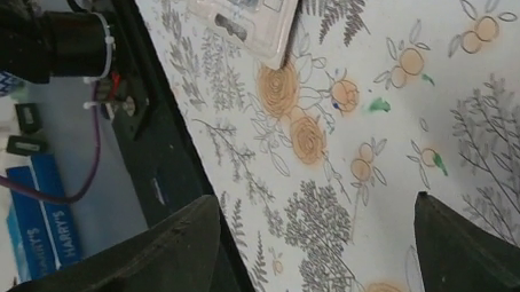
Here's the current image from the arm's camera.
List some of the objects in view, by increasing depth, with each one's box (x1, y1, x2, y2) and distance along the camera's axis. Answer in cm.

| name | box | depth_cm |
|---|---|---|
| blue and white box | [30, 153, 82, 268] | 65.3 |
| blue and white box | [6, 166, 56, 279] | 65.9 |

